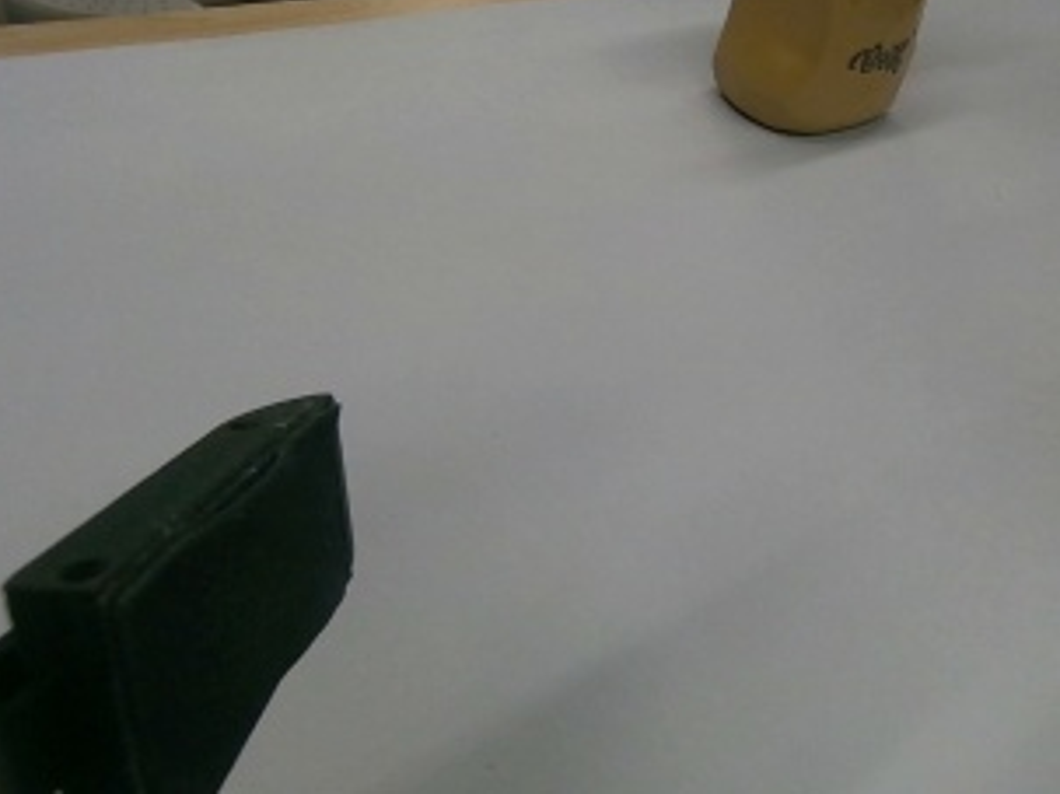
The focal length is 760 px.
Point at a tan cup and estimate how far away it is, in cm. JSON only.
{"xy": [813, 50], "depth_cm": 29.6}
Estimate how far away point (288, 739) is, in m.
0.13
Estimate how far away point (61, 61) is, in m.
0.30
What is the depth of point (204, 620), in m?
0.06
